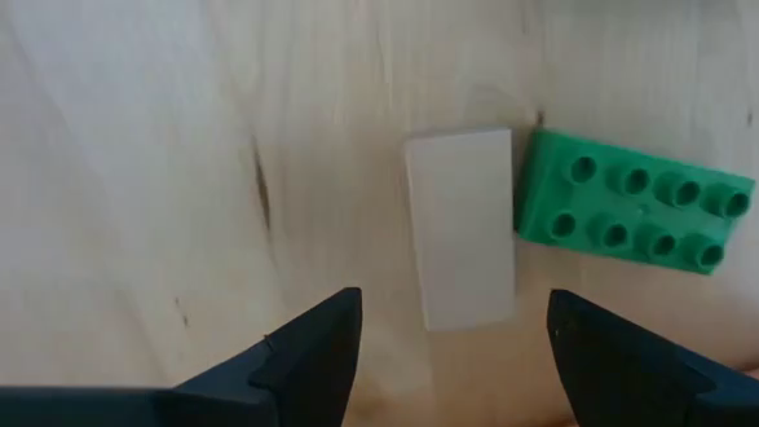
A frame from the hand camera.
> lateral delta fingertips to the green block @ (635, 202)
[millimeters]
right 69 mm
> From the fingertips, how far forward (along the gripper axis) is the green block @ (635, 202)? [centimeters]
5.0 cm
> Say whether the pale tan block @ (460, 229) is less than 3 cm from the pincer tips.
no
